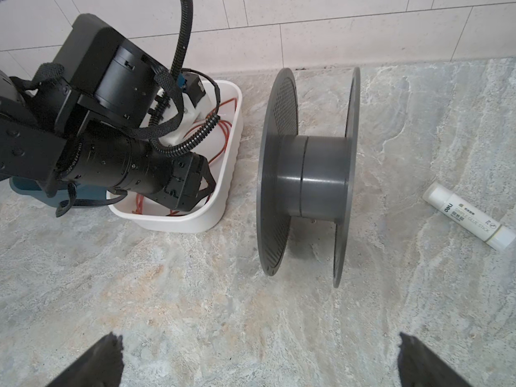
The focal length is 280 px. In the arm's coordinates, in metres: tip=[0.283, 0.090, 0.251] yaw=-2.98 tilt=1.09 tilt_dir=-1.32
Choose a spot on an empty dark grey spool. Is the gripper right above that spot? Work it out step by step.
Empty dark grey spool: pixel (321, 175)
Where the gripper would land: (296, 386)
Gap right in the picture ~ 0.045 m
Gap up in the picture ~ 0.145 m
Picture right, in the arm's axes = (cos(yaw), sin(yaw)) = (cos(-2.98), sin(-2.98)) = (-0.987, -0.161)
Picture up, in the arm's axes = (-sin(yaw), cos(yaw)) = (0.161, -0.987)
Move = gap right * picture right + gap up * picture up = 0.045 * (-0.987, -0.161) + 0.145 * (0.161, -0.987) = (-0.021, -0.150) m
New position = tip + move = (0.283, 0.090) + (-0.021, -0.150) = (0.262, -0.060) m
Length of the move = sqrt((-0.021)**2 + (-0.150)**2) = 0.151 m
Lined up (within 0.02 m)? 0.151 >= 0.02, so no
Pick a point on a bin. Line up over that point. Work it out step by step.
Bin: pixel (202, 218)
Where the gripper would land: (296, 386)
Gap right in the picture ~ -0.104 m
Gap up in the picture ~ 0.171 m
Picture right, in the arm's axes = (cos(yaw), sin(yaw)) = (cos(-2.98), sin(-2.98)) = (-0.987, -0.161)
Picture up, in the arm's axes = (-sin(yaw), cos(yaw)) = (0.161, -0.987)
Move = gap right * picture right + gap up * picture up = -0.104 * (-0.987, -0.161) + 0.171 * (0.161, -0.987) = (0.130, -0.152) m
New position = tip + move = (0.283, 0.090) + (0.130, -0.152) = (0.413, -0.062) m
Length of the move = sqrt(0.130**2 + (-0.152)**2) = 0.200 m
Lined up to begin with (within 0.02 m)? 0.200 >= 0.02, so no
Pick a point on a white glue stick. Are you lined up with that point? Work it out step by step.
White glue stick: pixel (469, 220)
Where the gripper would land: (296, 386)
Gap right in the picture ~ 0.215 m
Gap up in the picture ~ 0.146 m
Picture right, in the arm's axes = (cos(yaw), sin(yaw)) = (cos(-2.98), sin(-2.98)) = (-0.987, -0.161)
Picture up, in the arm's axes = (-sin(yaw), cos(yaw)) = (0.161, -0.987)
Move = gap right * picture right + gap up * picture up = 0.215 * (-0.987, -0.161) + 0.146 * (0.161, -0.987) = (-0.189, -0.179) m
New position = tip + move = (0.283, 0.090) + (-0.189, -0.179) = (0.094, -0.089) m
Length of the move = sqrt((-0.189)**2 + (-0.179)**2) = 0.260 m
Lined up (within 0.02 m)? 0.260 >= 0.02, so no
